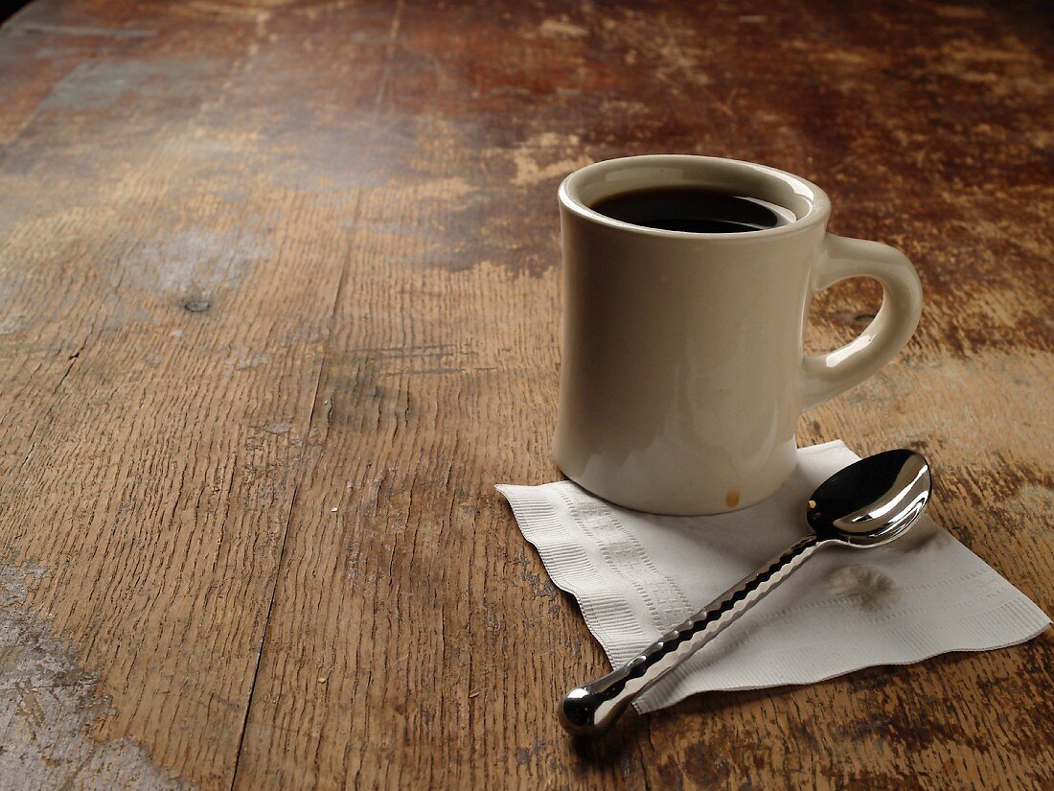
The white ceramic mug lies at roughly 44.1 cm from the camera.
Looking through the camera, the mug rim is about 47.9 cm away.
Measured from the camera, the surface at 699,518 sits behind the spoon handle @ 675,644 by 6.6 cm.
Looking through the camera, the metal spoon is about 45.7 cm away.
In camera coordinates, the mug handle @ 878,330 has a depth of 48.4 cm.
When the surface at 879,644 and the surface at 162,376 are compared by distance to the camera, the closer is the surface at 879,644.
